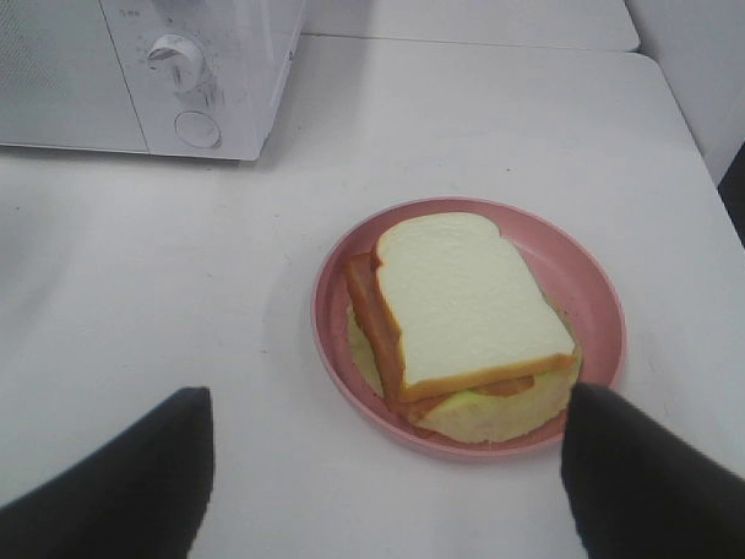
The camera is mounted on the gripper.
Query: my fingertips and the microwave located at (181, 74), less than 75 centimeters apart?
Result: Yes.
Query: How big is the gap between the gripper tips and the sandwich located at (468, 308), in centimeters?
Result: About 26.5 centimeters.
